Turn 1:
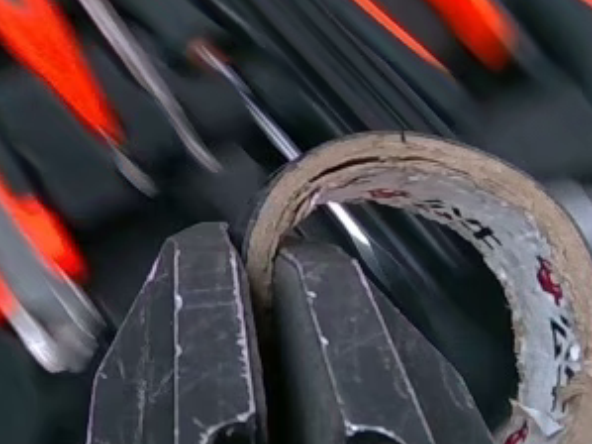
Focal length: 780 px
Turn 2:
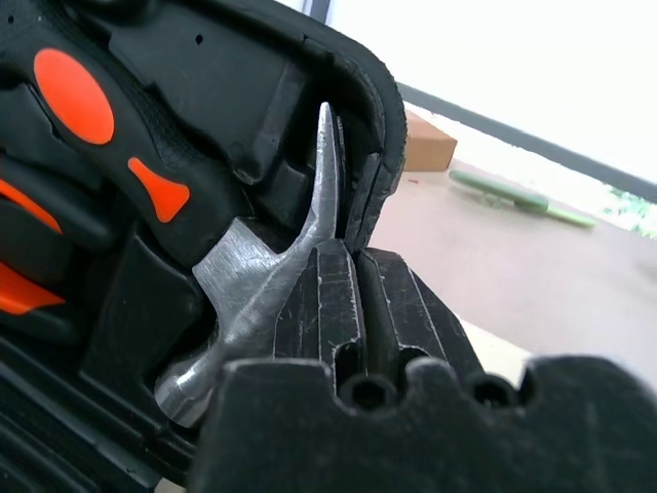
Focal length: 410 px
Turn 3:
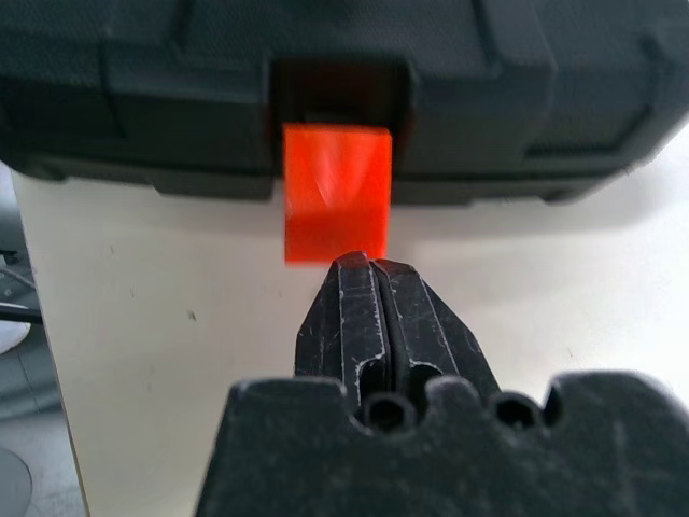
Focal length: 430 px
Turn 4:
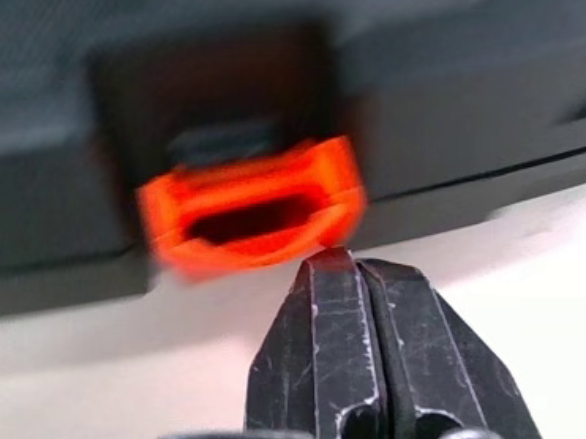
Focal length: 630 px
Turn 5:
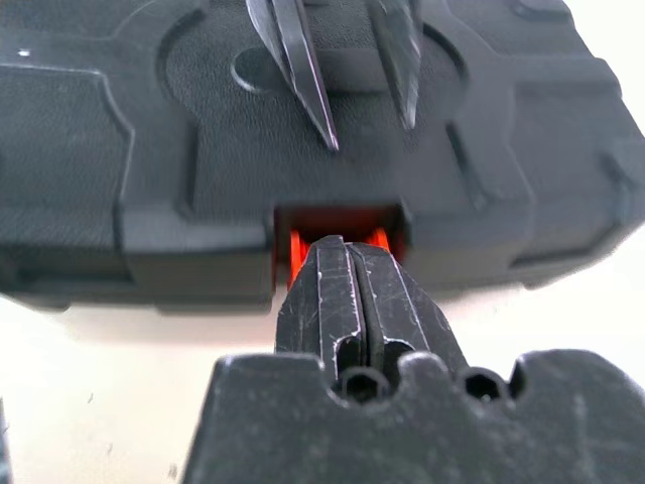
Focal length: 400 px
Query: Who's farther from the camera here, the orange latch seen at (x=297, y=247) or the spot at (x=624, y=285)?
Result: the spot at (x=624, y=285)
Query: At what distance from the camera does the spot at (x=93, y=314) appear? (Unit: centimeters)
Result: 14.4 cm
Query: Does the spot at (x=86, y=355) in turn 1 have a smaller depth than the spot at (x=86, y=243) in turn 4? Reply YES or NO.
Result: NO
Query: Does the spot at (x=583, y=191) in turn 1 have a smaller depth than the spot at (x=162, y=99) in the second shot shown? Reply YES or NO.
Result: NO
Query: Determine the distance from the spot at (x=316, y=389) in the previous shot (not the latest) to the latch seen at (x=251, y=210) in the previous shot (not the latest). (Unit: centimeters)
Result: 3.5 cm
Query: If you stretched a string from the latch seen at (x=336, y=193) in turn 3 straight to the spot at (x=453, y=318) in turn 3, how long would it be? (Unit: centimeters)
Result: 5.0 cm
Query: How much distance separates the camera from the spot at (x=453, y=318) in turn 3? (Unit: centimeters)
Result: 7.5 cm
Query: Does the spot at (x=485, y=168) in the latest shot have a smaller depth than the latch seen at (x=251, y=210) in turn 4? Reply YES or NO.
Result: NO
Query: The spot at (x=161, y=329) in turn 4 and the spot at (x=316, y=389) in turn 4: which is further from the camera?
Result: the spot at (x=161, y=329) in turn 4
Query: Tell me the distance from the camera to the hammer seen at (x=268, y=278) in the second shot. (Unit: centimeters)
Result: 11.8 cm
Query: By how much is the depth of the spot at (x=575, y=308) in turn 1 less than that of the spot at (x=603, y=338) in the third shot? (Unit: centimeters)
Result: 2.2 cm
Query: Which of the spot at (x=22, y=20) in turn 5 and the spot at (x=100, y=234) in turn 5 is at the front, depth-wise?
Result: the spot at (x=100, y=234) in turn 5
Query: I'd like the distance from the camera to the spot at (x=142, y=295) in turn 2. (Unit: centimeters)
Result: 14.0 cm
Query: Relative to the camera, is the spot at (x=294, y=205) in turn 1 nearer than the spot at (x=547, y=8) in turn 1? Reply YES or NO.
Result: YES
